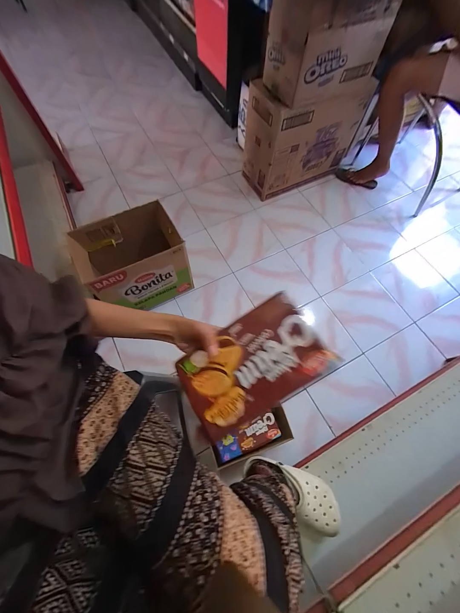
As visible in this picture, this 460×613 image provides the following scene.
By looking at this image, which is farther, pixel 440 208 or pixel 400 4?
pixel 440 208

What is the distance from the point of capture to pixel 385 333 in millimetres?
1024

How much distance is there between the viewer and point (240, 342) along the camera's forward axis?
335 mm

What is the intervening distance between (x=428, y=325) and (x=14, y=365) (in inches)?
51.91

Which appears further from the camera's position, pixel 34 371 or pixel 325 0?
pixel 325 0

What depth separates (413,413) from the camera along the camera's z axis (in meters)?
0.749

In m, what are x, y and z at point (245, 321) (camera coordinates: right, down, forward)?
(0.022, 0.021, 0.337)

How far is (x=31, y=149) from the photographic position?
38.65 inches

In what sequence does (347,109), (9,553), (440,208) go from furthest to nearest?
(440,208) > (347,109) > (9,553)

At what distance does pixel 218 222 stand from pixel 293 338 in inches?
41.89

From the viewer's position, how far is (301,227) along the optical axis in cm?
123.7

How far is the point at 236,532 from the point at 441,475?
725 millimetres

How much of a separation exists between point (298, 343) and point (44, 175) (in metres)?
1.255

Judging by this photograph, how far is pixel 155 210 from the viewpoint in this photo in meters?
0.825

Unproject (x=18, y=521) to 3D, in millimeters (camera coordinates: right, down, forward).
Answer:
(-255, 259, 292)

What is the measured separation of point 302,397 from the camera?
0.959 meters

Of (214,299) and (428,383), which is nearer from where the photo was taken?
(428,383)

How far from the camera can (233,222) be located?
124.1 cm

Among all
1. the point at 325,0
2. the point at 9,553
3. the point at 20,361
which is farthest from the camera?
the point at 325,0

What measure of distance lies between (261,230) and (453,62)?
903mm

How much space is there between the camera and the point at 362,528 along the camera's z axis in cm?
63.3

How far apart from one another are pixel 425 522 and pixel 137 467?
51.9cm

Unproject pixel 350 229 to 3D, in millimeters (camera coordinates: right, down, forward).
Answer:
(618, -395, 1245)
